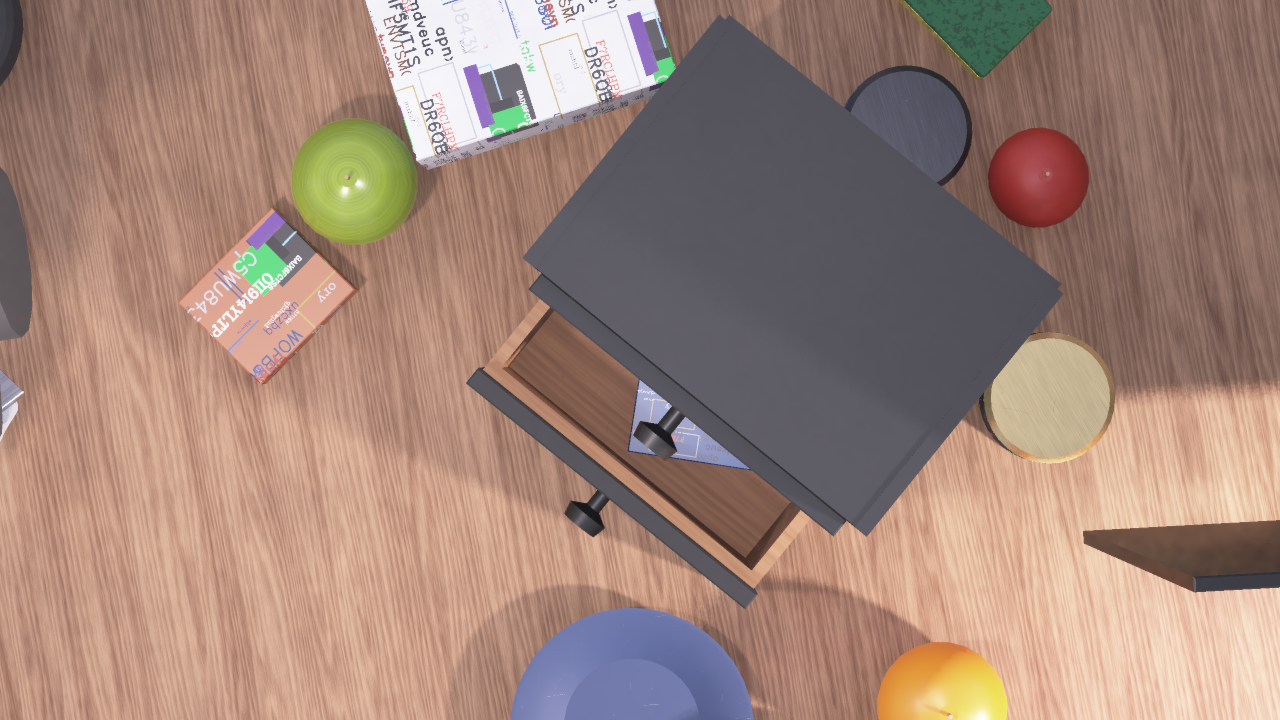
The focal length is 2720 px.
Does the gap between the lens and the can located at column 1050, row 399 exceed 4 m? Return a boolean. False
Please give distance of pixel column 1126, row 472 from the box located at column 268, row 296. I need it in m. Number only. 0.6
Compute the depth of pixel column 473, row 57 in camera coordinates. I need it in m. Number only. 1.7
